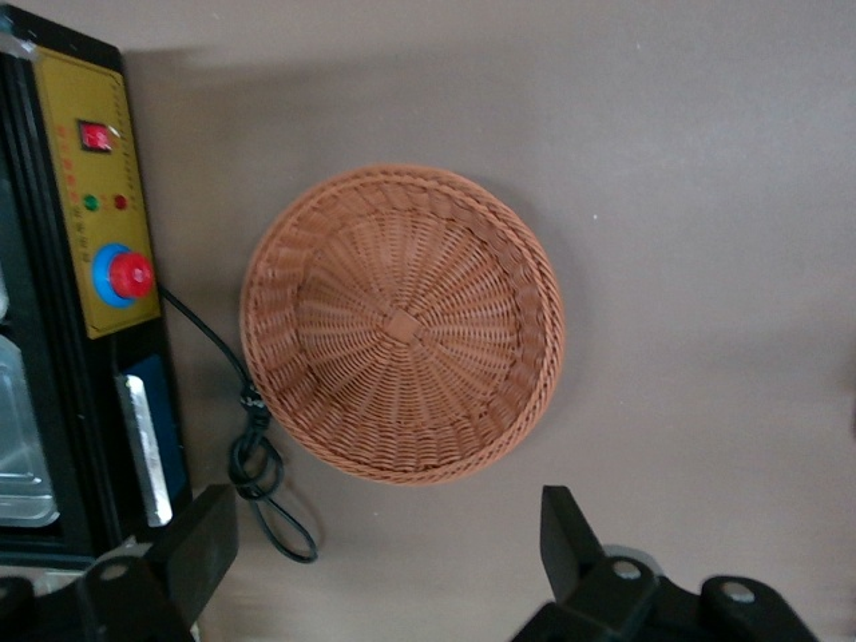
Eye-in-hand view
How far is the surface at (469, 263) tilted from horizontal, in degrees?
approximately 4 deg

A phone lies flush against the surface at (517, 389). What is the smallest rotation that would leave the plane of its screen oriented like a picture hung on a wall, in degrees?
approximately 33 deg

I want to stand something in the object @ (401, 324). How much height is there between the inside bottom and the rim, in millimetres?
approximately 43 millimetres

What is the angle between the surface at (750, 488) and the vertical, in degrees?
approximately 90 deg

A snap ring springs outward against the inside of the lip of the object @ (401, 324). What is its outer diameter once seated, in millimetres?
approximately 273 millimetres

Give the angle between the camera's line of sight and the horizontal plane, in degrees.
approximately 74 deg

